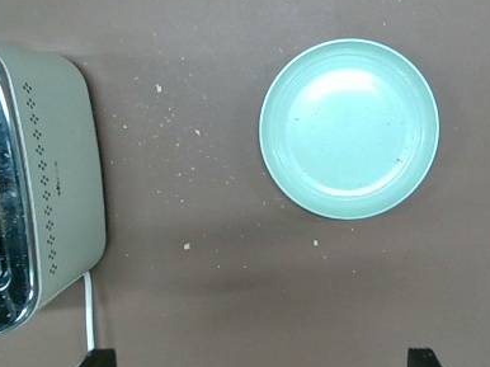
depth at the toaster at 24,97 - 16 in.
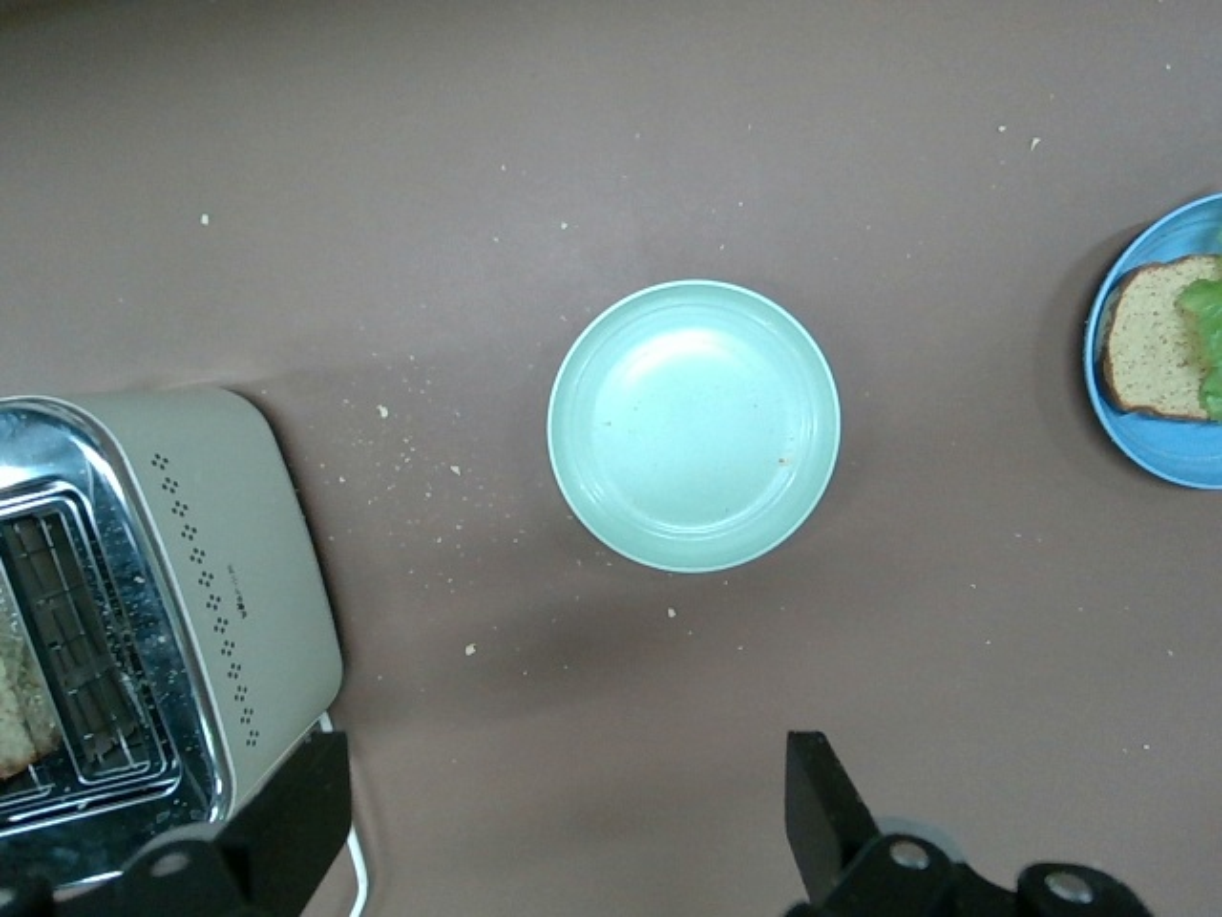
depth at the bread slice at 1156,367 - 20 in.
